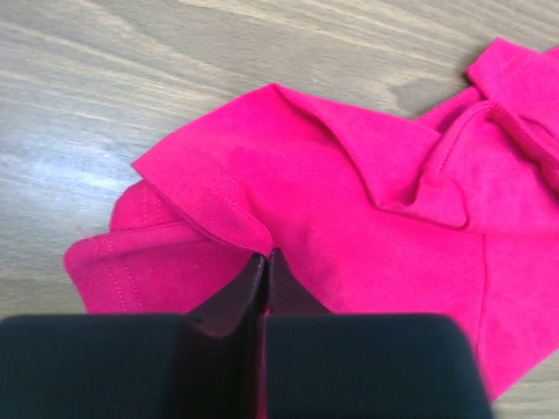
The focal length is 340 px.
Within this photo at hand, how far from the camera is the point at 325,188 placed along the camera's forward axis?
0.148 metres

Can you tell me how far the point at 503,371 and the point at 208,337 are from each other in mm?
220

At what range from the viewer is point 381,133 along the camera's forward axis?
6.15 inches

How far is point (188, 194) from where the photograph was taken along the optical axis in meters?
0.139

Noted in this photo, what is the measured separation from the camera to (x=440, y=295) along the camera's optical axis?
0.587 ft

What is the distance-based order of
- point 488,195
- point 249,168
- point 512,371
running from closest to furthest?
point 249,168 < point 488,195 < point 512,371

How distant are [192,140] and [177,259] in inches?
2.07

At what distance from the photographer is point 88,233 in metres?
0.159

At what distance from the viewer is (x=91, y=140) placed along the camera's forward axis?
0.524 feet

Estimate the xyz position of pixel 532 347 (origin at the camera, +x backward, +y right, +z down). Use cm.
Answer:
(-20.0, 14.8, 8.1)

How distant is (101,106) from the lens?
16.1cm

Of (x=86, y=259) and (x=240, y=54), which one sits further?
(x=240, y=54)

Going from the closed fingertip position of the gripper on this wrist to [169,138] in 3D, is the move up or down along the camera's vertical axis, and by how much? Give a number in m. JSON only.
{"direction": "up", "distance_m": 0.052}

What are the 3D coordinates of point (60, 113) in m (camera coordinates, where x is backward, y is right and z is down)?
(-0.156, -0.102, -0.045)

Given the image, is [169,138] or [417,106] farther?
[417,106]

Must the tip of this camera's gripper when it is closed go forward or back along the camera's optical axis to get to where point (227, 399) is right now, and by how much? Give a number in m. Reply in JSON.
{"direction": "back", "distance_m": 0.087}

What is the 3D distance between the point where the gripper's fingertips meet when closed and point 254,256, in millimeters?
15

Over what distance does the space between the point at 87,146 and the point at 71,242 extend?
0.045m

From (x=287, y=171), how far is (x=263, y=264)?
4.2 centimetres

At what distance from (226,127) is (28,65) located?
94 millimetres

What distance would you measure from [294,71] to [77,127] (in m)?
0.112

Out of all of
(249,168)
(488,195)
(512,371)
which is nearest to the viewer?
(249,168)

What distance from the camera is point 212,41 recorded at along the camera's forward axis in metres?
0.173

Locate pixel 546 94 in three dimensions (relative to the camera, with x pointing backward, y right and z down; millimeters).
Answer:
(-206, 161, -71)

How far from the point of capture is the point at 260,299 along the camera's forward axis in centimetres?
10.3

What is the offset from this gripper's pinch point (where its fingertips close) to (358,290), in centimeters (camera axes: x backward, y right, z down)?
(-0.9, 4.1, 1.7)

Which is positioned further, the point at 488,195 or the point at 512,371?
the point at 512,371
